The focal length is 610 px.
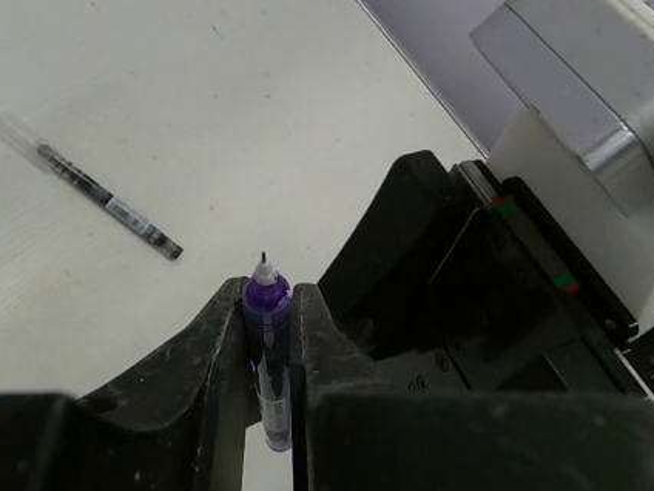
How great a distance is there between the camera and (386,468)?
0.109 ft

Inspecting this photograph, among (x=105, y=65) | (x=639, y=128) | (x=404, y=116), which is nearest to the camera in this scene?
(x=639, y=128)

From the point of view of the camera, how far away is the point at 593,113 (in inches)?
4.39

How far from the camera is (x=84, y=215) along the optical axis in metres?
0.379

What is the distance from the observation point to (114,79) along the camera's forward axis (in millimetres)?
425

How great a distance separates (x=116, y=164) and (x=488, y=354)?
12.30 inches

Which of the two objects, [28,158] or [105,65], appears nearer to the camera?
[28,158]

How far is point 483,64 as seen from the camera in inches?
26.09

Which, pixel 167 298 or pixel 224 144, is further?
pixel 224 144

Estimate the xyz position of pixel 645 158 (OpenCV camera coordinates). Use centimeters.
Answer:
(5.8, -1.6, 11.2)

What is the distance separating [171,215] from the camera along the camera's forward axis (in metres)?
0.418

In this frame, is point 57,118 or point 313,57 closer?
point 57,118

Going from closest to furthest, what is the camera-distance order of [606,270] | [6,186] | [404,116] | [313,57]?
1. [606,270]
2. [6,186]
3. [313,57]
4. [404,116]

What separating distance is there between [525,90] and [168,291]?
0.319 m

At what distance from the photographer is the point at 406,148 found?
59.3 cm

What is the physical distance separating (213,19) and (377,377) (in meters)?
0.474

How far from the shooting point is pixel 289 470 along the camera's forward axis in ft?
1.332

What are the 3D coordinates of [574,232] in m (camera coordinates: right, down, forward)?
(0.061, -0.003, 0.153)

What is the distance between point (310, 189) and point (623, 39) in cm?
39.7

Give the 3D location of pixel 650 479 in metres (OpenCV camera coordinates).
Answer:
(0.017, 0.012, 0.033)

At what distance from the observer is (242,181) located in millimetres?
463

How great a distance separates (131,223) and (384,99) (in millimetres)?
308

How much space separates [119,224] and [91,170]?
4.1 centimetres
